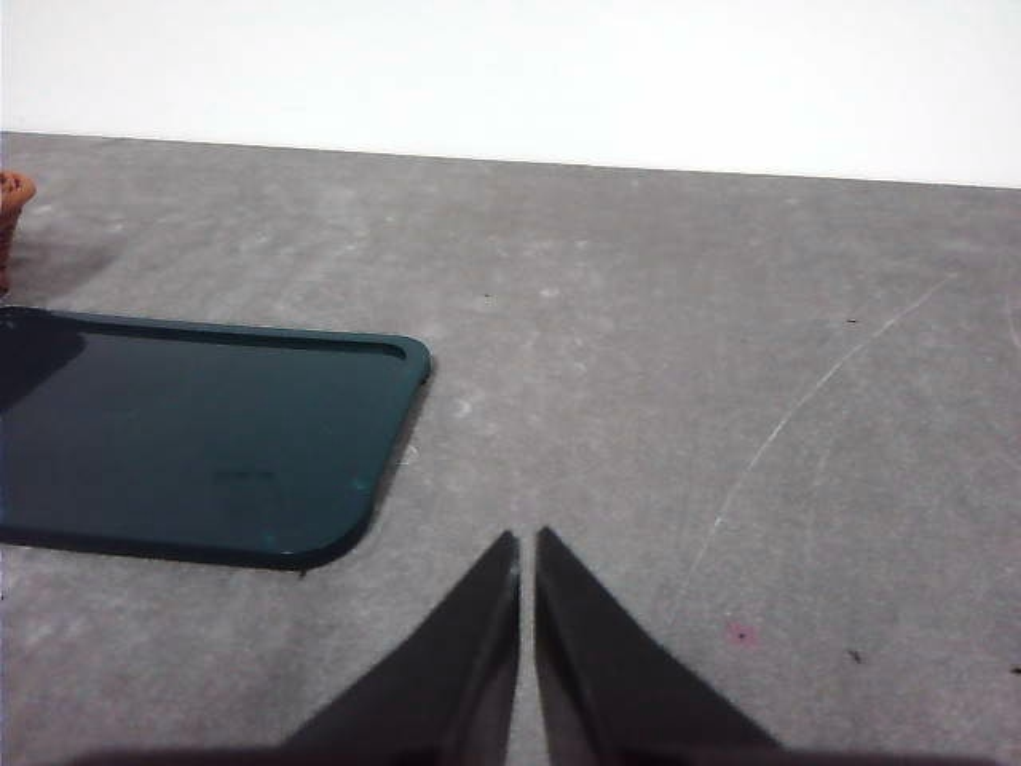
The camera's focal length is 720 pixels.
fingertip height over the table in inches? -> The tips are 5 in up.
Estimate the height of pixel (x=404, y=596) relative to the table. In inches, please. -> Its height is 0 in.
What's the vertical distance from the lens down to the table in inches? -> The camera is at 8 in.
